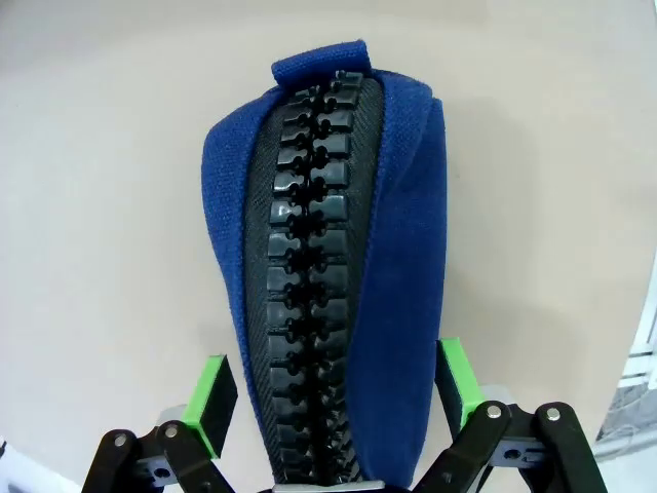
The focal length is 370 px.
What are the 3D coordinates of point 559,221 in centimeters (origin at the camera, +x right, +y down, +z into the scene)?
(12.6, -1.7, 17.6)

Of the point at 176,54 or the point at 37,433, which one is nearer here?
the point at 176,54

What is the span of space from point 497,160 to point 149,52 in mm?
199

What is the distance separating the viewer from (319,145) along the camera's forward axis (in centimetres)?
9.2

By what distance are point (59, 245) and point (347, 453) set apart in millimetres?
225

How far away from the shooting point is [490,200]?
0.18m

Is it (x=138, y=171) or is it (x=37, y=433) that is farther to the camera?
(x=37, y=433)

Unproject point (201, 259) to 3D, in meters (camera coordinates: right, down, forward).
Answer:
(-0.071, 0.004, 0.197)

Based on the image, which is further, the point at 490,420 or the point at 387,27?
the point at 387,27

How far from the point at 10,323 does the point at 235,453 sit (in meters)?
0.22

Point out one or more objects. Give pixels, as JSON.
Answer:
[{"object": "fabric", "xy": [400, 258]}]

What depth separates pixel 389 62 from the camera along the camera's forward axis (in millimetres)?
166

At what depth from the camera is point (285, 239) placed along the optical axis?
9.1 centimetres

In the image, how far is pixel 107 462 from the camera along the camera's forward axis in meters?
0.08

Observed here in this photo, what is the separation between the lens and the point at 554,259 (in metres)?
0.18

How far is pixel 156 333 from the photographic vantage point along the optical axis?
0.21 m

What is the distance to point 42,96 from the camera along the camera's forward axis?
0.18 m

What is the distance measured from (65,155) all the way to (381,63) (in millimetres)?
199
